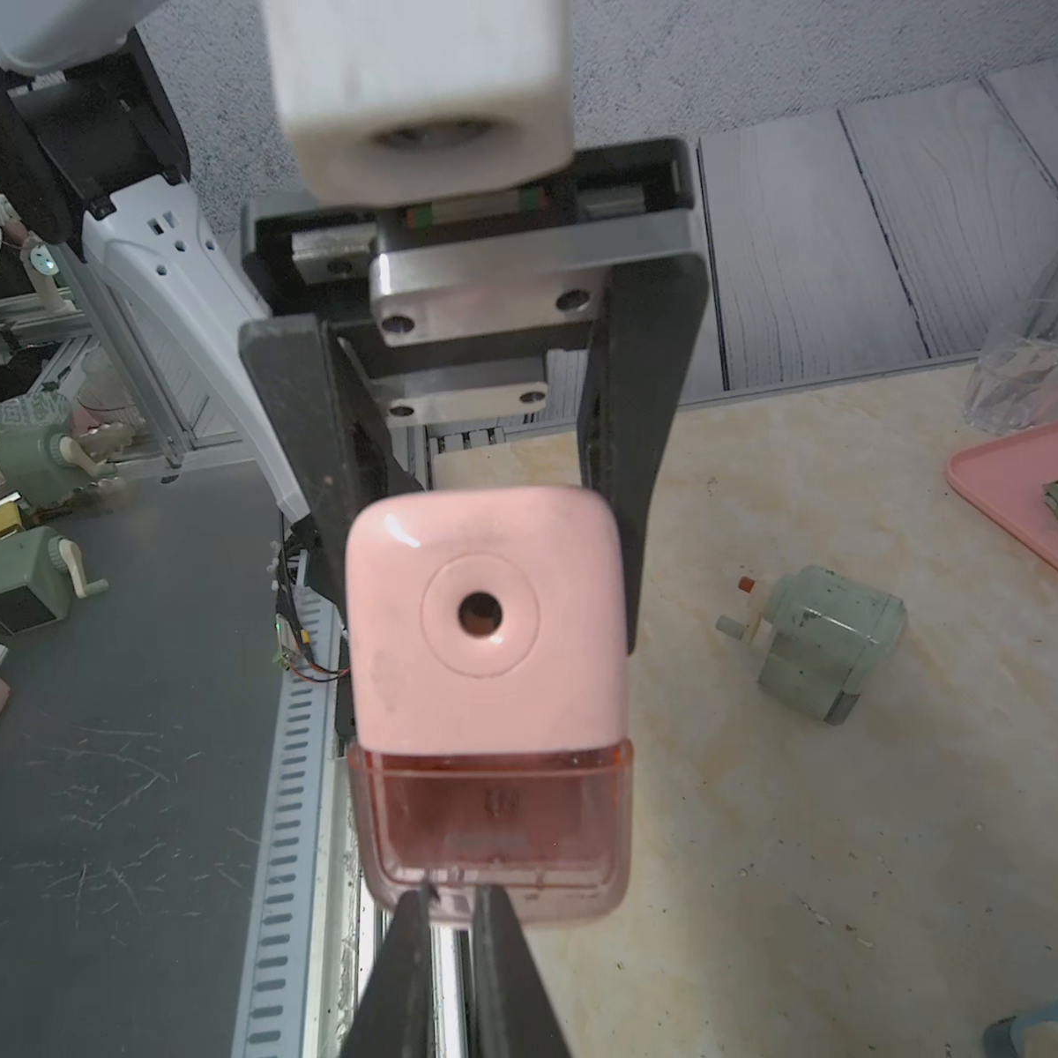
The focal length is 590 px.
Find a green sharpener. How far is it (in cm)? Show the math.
Position in the image: (29, 582)
Endpoints: (3, 538), (60, 619)
Size in pixels = √((60 − 3)² + (619 − 538)²) = 99 px
Real size ≈ 8.6 cm
Depth = focal length × real size / size in pixels = 590 × 8.6 / 99 = 51.3 cm
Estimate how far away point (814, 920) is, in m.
0.329
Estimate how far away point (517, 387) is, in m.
0.168
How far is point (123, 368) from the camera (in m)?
0.609
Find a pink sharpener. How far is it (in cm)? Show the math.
Position in the image: (481, 578)
Endpoints: (355, 708), (626, 703)
Size in pixels = √((626 − 355)² + (708 − 703)²) = 271 px
Real size ≈ 5.3 cm
Depth = focal length × real size / size in pixels = 590 × 5.3 / 271 = 11.5 cm
